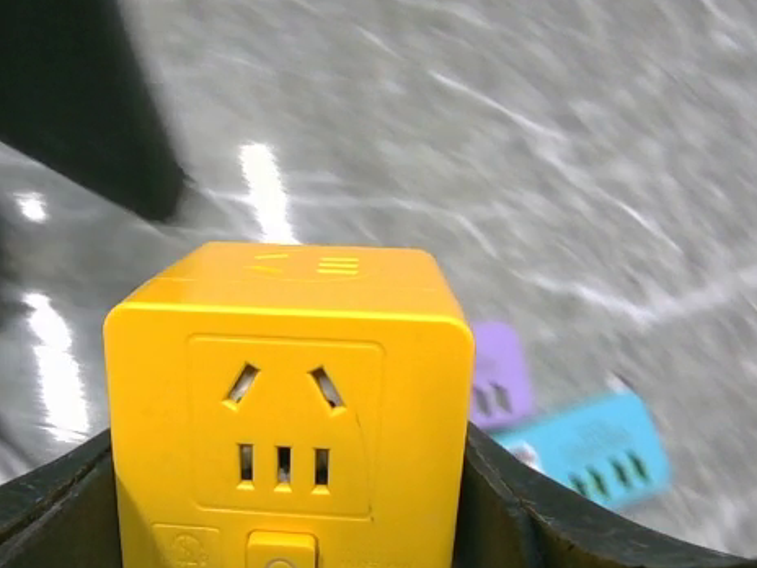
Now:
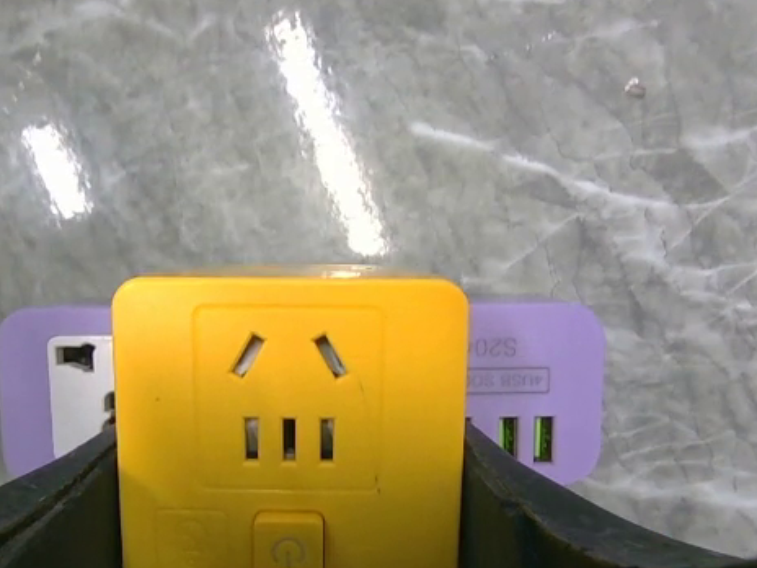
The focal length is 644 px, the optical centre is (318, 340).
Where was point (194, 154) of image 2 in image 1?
[315, 67]
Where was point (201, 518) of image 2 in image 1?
moved
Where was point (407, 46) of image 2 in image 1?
[433, 37]
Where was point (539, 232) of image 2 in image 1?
[495, 137]
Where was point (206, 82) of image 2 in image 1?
[326, 34]
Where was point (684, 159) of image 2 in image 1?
[571, 114]
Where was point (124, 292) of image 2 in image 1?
moved
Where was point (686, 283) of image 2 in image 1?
[571, 175]
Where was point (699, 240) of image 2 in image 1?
[578, 155]
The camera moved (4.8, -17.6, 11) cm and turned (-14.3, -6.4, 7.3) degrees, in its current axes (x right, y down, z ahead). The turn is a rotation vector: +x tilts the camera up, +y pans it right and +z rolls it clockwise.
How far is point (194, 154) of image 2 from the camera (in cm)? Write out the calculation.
Same point in image 1: (315, 67)
Lens distortion: small
With the camera's turn undone = (315, 67) rotated by (14.3, 6.4, -7.3) degrees = (341, -153)
Disparity in y = -153 - 154 = -307 px
Pixels from centre = -153 - 340 = -493 px
Depth = (focal length * move down - pixels from centre * move ahead) / disparity = (644 * (-17.6) - (-493) * 11) / (-307) = (-11334.4 - (-5423)) / (-307) = -5911.4 / (-307) = 19.3 cm
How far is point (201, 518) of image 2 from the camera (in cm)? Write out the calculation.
Same point in image 1: it moved, so can't triangulate
Depth ≈ 10.8 cm
